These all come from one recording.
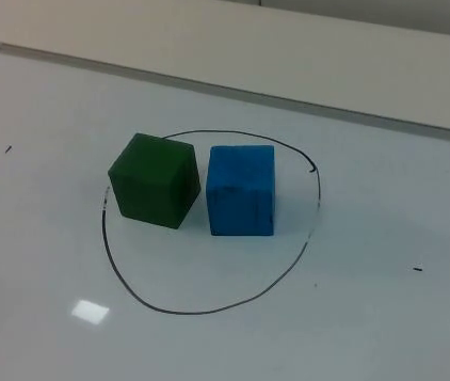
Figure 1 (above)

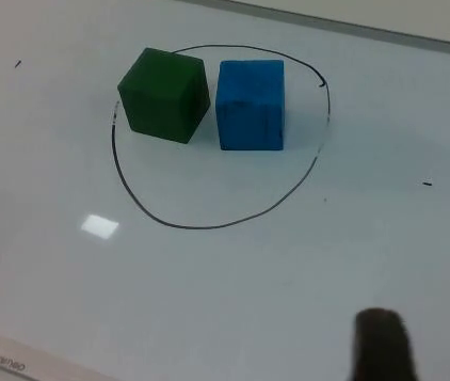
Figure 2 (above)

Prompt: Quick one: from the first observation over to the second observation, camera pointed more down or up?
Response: Down

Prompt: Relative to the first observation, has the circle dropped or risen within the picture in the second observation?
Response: Risen

